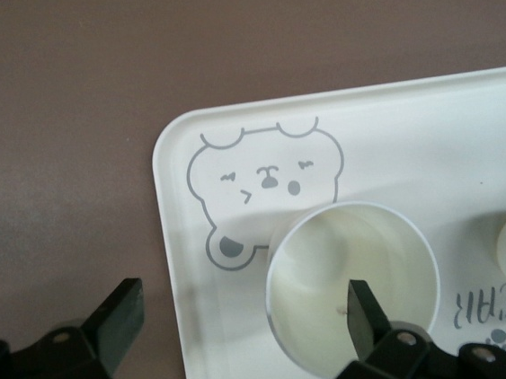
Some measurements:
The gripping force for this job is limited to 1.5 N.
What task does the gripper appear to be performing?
Reaching for a white cup

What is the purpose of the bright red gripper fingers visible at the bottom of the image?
The gripper fingers are black rather than red, and they appear to be intended for grasping objects.

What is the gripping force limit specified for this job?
The gripping force limit is 1.5 N.

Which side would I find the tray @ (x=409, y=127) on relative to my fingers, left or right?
Looks like right.

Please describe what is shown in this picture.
A black two-fingered gripper is positioned over a white cup on a white tray decorated with a grey cartoon animal, which rests on a brown surface.

